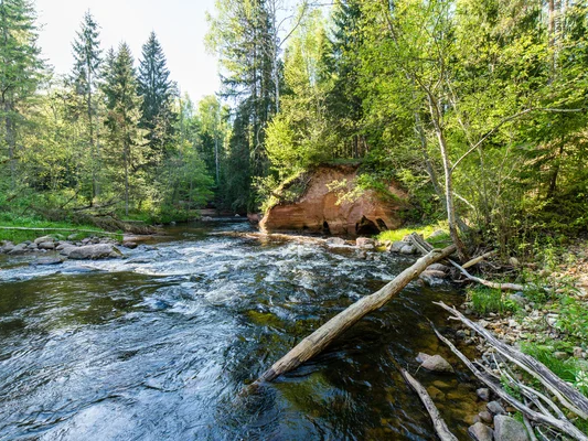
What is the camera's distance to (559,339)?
3.45m

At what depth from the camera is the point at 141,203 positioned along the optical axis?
75.5 feet

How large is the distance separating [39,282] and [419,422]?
8.88m

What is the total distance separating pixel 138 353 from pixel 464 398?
168 inches

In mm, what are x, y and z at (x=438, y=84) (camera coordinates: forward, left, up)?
(6235, -3407, 3212)

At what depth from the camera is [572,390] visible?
2.10 metres

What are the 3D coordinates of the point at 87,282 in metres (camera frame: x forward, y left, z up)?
(7.04, 5.39, -1.63)

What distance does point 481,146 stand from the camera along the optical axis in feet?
22.3

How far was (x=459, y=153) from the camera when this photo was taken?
7.31 m

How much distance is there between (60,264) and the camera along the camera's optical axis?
355 inches

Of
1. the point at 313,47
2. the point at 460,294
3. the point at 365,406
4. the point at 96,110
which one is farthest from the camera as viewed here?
the point at 96,110

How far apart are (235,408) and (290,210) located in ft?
51.6

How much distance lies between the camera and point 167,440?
8.27ft

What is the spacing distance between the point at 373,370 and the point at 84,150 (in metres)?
24.4

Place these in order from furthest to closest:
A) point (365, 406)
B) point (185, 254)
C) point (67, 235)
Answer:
point (67, 235)
point (185, 254)
point (365, 406)

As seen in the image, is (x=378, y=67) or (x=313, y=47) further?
(x=313, y=47)

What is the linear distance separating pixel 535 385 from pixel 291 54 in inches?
1014

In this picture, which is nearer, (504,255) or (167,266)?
(504,255)

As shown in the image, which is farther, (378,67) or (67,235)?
(67,235)

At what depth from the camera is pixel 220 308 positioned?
220 inches

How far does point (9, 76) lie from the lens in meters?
16.0

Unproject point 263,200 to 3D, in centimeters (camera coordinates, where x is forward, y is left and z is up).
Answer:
(2159, 249, 165)

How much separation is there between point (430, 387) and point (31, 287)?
8.69m
